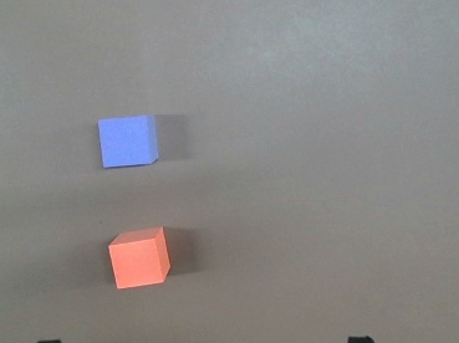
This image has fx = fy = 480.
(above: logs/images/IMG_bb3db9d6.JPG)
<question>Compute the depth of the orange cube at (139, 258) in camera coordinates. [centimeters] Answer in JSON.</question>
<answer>{"result_cm": 62.3}</answer>
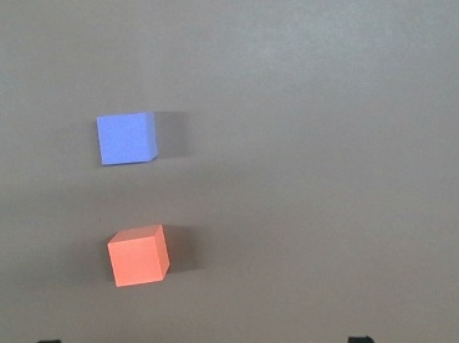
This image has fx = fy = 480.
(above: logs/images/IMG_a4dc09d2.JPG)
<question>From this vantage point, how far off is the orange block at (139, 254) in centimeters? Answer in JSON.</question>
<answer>{"result_cm": 61.9}</answer>
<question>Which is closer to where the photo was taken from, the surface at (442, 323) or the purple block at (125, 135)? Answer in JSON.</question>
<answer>{"result": "purple block at (125, 135)"}</answer>
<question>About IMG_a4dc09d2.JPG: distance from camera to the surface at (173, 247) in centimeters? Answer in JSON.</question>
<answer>{"result_cm": 68.4}</answer>
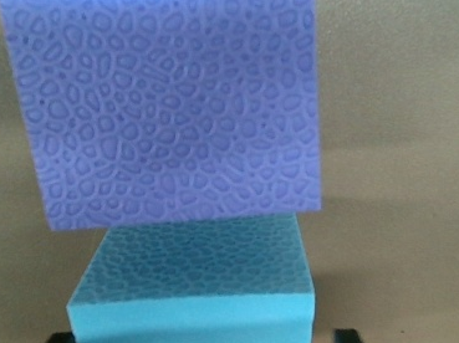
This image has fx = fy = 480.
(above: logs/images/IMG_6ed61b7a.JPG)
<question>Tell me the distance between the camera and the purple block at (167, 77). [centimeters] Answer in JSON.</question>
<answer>{"result_cm": 9.1}</answer>
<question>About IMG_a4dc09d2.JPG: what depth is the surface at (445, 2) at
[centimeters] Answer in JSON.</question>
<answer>{"result_cm": 61.3}</answer>
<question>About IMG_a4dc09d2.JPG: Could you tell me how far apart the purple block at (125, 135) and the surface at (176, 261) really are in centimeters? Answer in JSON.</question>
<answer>{"result_cm": 20.2}</answer>
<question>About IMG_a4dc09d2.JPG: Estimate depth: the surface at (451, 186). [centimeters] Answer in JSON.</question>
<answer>{"result_cm": 65.4}</answer>
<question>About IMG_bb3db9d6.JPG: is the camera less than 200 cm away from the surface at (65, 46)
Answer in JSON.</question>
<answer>{"result": true}</answer>
